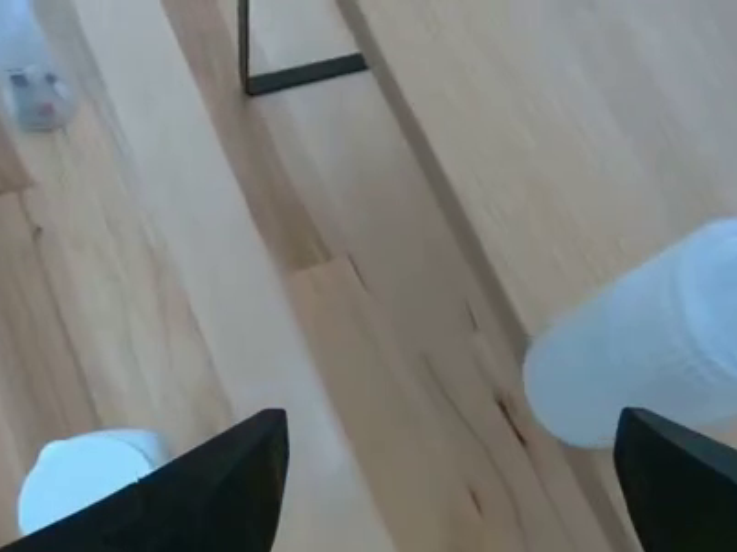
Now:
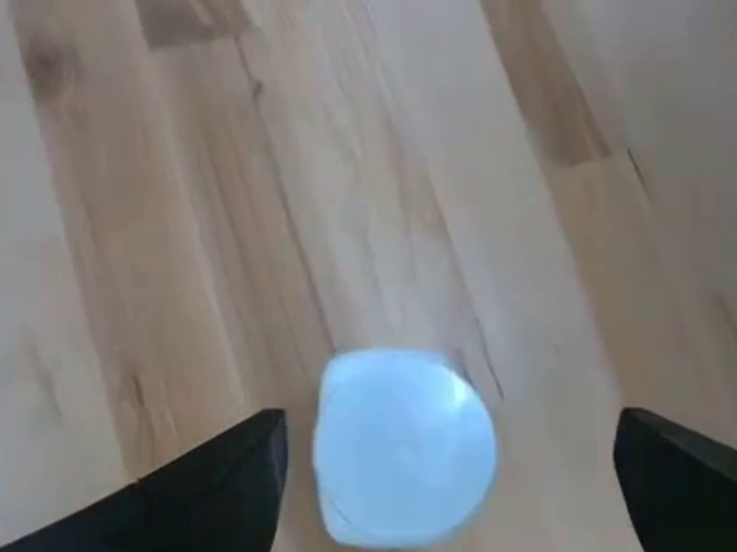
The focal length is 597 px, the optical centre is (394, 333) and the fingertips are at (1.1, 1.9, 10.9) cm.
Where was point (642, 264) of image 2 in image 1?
[362, 340]
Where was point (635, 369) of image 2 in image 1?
[361, 425]
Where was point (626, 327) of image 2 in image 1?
[351, 391]
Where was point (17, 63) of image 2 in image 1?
out of view
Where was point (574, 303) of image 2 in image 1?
[307, 376]
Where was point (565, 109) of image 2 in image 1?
[295, 227]
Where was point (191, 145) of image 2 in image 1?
out of view
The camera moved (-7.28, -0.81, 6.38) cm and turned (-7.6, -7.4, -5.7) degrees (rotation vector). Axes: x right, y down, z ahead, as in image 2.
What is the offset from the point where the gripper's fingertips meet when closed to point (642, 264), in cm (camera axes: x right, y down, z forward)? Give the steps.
Same point in image 1: (362, 340)
Lens distortion: small
With the camera's turn undone = (362, 340) rotated by (7.6, 7.4, 5.7) degrees = (443, 261)
Shift in x = 443 − 642 = -199 px
Pixels from centre = 443 − 394 = 49 px
Depth = (focal length × move right − pixels from centre × move ahead) / shift = (597 × (-7.28) − 49 × 6.38) / (-199) = (-4346.16 − 312.62) / (-199) = -4658.78 / (-199) = 23.4 cm
Right of the camera = (x − centre x) × depth / focal length = (642 − 394) × 23.4 / 597 = 9.7 cm
Down from the camera = (y − centre y) × depth / focal length = (264 − 333) × 23.4 / 597 = -2.7 cm
From the fingertips = (right, down, depth) − fingertips = (9.7, -2.7, 23.4) − (1.1, 1.9, 10.9) = (8.6, -4.6, 12.5) cm
Between the fingers? no
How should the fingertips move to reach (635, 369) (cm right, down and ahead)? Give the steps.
Same point in image 1: (361, 425)
Lens distortion: small
With the camera's turn undone = (361, 425) rotated by (7.6, 7.4, 5.7) degrees = (433, 345)
Shift in x = 433 − 635 = -202 px
Pixels from centre = 433 − 394 = 39 px
Depth = (focal length × move right − pixels from centre × move ahead) / shift = (597 × (-7.28) − 39 × 6.38) / (-202) = (-4346.16 − 248.82) / (-202) = -4594.98 / (-202) = 22.7 cm
Right of the camera = (x − centre x) × depth / focal length = (635 − 394) × 22.7 / 597 = 9.2 cm
Down from the camera = (y − centre y) × depth / focal length = (369 − 333) × 22.7 / 597 = 1.4 cm
From the fingertips = (right, down, depth) − fingertips = (9.2, 1.4, 22.7) − (1.1, 1.9, 10.9) = (8.1, -0.5, 11.8) cm
Between the fingers? no
